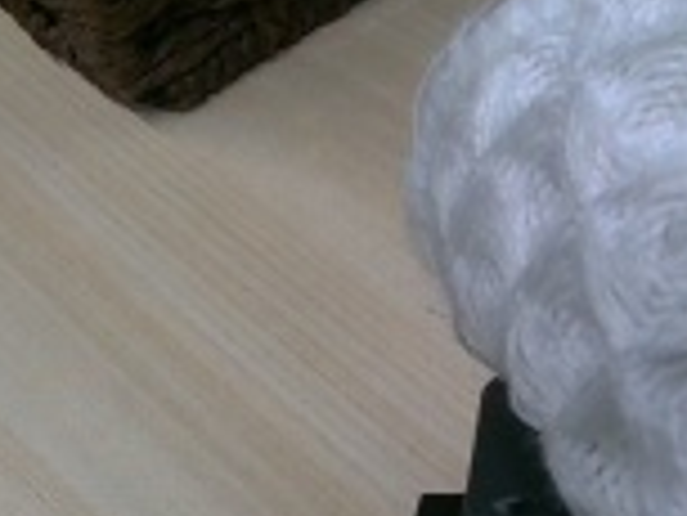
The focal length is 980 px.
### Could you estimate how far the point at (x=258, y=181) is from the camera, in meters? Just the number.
0.194

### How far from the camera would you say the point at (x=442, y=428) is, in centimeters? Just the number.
15.9

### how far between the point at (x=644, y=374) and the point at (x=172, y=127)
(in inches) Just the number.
6.0

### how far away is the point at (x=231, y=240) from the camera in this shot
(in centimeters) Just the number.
18.6

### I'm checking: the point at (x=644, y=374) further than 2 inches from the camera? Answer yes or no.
yes

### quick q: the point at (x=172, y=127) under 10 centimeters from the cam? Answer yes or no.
no

